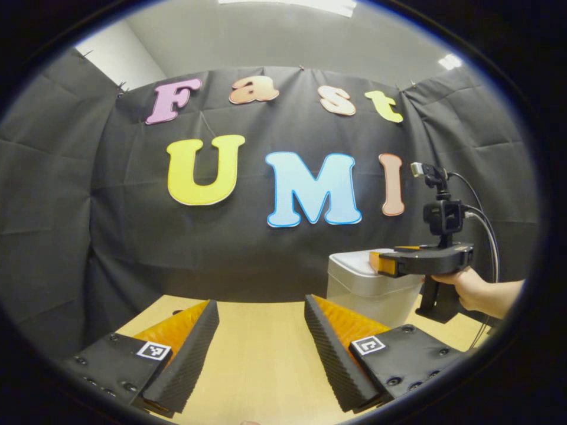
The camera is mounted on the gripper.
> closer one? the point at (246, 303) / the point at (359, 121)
The point at (246, 303).
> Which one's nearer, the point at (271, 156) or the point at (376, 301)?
The point at (376, 301).
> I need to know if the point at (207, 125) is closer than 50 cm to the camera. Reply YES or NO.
NO.
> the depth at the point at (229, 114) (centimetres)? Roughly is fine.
About 77 cm.
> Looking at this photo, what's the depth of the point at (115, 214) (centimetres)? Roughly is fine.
About 67 cm.
